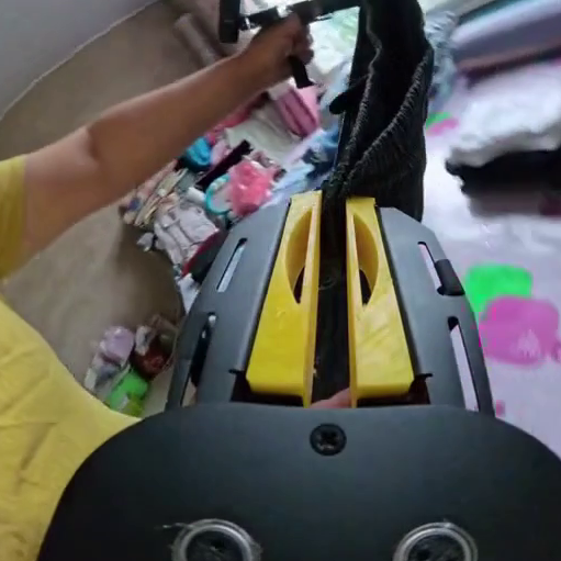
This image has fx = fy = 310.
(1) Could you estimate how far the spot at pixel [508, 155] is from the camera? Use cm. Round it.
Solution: 56
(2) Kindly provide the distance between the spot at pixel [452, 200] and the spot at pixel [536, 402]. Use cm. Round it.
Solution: 62
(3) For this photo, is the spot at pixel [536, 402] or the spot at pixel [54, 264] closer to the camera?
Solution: spot at pixel [536, 402]
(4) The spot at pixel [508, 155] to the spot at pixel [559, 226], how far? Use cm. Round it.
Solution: 22
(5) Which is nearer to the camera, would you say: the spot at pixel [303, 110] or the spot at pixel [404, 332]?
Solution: spot at pixel [404, 332]
